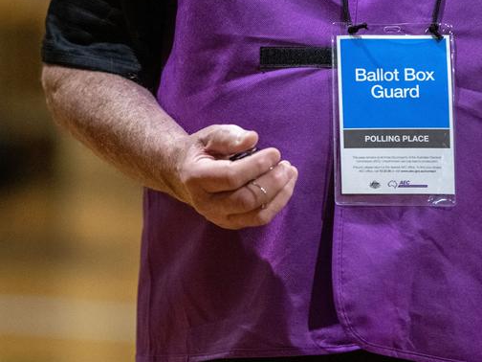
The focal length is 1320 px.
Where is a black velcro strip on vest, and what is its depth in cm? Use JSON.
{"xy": [295, 56], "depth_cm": 125.0}
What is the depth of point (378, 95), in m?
1.22
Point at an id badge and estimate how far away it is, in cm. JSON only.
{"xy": [394, 118], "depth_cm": 122.2}
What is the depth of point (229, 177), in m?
1.11
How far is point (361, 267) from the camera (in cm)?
121.2
